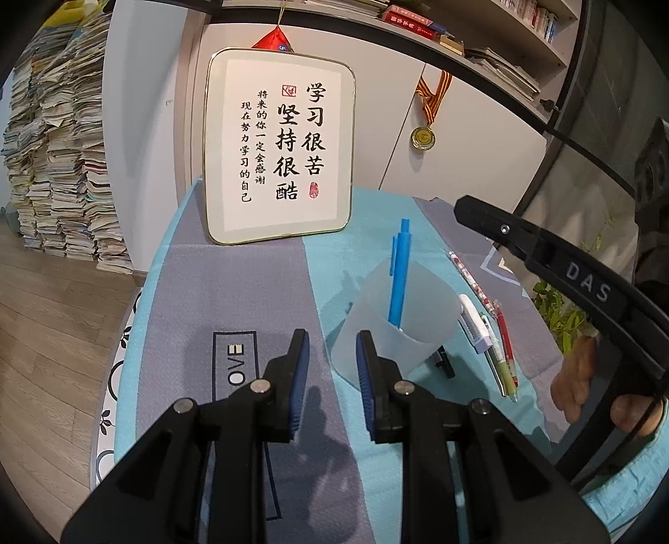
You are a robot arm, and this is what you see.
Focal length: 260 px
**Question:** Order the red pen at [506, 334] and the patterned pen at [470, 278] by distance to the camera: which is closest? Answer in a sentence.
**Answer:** The red pen is in front.

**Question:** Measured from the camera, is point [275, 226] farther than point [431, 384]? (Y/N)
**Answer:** Y

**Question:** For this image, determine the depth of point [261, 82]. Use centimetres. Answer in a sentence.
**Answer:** It's 22.6 centimetres away.

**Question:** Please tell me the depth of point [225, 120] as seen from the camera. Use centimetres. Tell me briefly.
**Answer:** Around 22.7 centimetres.

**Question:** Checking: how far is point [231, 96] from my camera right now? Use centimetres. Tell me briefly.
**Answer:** Maybe 21.7 centimetres.

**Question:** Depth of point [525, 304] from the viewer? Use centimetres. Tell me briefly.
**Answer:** Around 36.4 centimetres.

